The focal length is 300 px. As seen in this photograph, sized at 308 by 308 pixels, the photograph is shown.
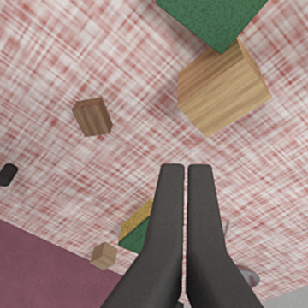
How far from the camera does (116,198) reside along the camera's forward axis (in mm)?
456

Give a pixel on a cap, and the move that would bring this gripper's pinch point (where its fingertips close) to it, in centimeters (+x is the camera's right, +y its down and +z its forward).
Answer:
[6, 174], offset (-20.6, 1.6, 31.6)

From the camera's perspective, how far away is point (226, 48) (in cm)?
25.8

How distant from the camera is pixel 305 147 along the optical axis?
366 millimetres

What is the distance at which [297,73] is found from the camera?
1.000 feet

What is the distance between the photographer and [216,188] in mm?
426

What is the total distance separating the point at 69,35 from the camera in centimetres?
30.3

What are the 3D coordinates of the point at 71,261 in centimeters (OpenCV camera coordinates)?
(-24.7, 32.5, 91.7)

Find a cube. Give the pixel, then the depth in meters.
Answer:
(103, 255), 0.514 meters

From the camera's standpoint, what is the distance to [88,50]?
1.020 feet

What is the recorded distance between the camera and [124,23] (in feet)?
0.95

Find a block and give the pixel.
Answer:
(220, 88)

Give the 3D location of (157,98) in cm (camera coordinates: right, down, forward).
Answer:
(0.5, -6.4, 33.9)

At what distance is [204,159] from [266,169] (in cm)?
8.7

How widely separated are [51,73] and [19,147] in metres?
0.13
